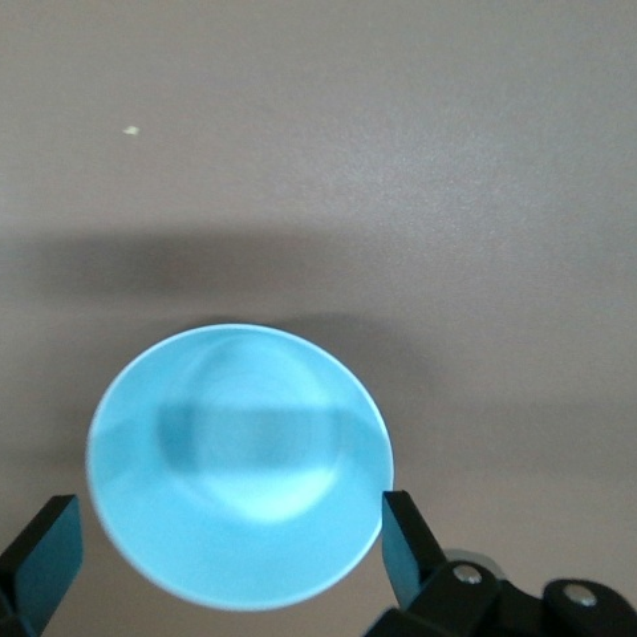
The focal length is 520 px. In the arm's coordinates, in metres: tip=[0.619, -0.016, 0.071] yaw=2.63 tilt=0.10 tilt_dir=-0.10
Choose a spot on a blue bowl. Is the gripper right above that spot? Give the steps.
Blue bowl: pixel (240, 454)
Where the gripper would land: (255, 427)
Offset right in the picture ≈ -0.007 m
Offset up in the picture ≈ -0.013 m
Picture right, in the arm's axes = (cos(yaw), sin(yaw)) = (cos(2.63), sin(2.63)) = (-0.872, 0.490)
Picture up, in the arm's axes = (-sin(yaw), cos(yaw)) = (-0.490, -0.872)
Move = offset right × picture right + offset up × picture up = -0.007 × (-0.872, 0.490) + (-0.013) × (-0.490, -0.872) = (0.012, 0.008) m
New position = tip + move = (0.619, -0.016) + (0.012, 0.008) = (0.631, -0.008) m
Length of the move = √(0.012² + 0.008²) = 0.014 m
Lined up (within 0.02 m)? 0.014 < 0.02, so yes
